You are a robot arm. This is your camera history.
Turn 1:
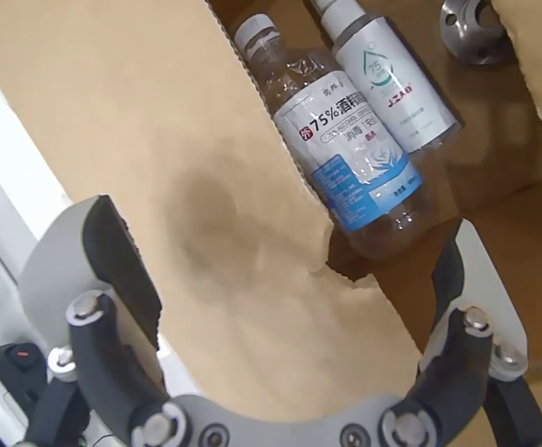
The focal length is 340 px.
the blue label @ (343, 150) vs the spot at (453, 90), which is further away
spot at (453, 90)
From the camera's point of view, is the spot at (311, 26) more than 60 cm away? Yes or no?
no
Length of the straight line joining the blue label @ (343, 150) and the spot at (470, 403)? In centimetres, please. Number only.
15.6
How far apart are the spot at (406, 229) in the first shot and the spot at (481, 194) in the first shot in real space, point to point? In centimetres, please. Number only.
9.7
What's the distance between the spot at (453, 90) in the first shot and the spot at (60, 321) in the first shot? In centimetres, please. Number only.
28.0
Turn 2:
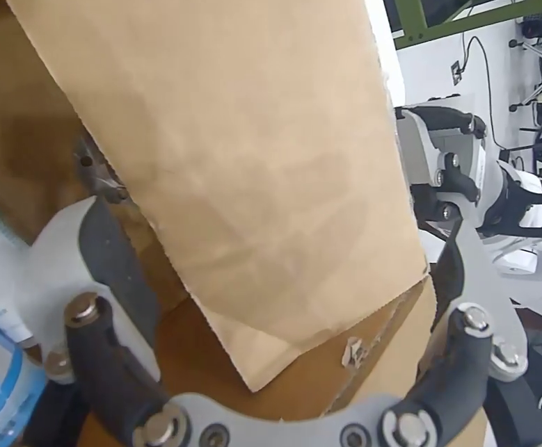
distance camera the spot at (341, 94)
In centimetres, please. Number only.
13.6
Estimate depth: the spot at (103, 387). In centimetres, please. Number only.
6.6
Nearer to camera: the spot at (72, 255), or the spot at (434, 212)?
spot at (72, 255)
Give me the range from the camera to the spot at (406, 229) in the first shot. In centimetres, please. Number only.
21.1
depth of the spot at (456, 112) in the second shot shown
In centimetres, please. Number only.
18.7
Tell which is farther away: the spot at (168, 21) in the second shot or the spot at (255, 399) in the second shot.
spot at (255, 399) in the second shot
